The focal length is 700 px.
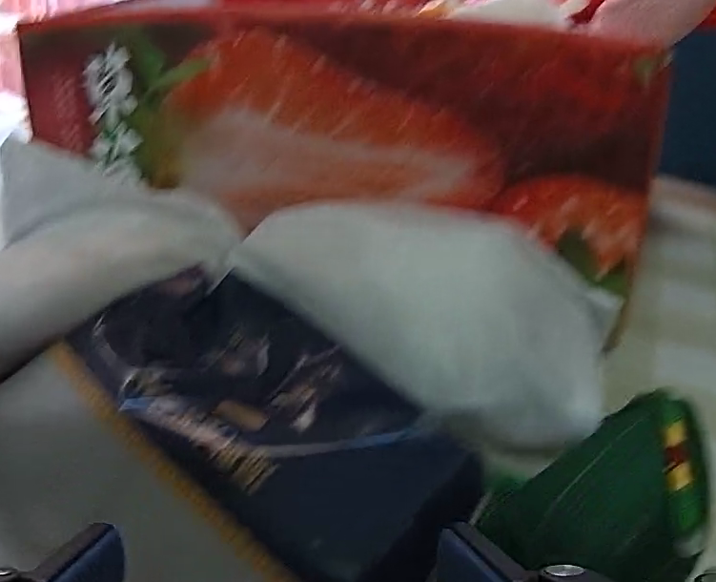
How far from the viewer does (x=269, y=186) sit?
0.33m

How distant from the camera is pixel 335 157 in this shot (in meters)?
0.32

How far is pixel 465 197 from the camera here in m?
0.31

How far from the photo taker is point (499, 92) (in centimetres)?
27.9

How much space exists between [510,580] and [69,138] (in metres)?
0.34

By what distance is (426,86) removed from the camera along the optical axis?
0.29 meters

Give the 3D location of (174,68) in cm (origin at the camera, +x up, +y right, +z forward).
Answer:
(10.6, -8.3, 31.6)

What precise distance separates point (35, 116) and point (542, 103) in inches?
10.31

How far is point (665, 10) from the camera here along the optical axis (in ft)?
0.78

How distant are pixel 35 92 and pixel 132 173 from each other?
0.07 m

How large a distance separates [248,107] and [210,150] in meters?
0.03

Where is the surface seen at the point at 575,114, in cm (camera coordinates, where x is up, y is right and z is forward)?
(7.2, 8.8, 27.3)

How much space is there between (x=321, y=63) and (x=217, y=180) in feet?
0.26

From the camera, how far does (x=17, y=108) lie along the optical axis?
2.167 ft

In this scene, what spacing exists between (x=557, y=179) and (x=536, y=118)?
0.089 feet

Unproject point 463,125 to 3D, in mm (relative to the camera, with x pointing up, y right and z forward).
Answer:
(69, 45, 290)

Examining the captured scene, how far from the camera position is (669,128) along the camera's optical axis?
1.785 feet

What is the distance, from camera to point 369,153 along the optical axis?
309 mm
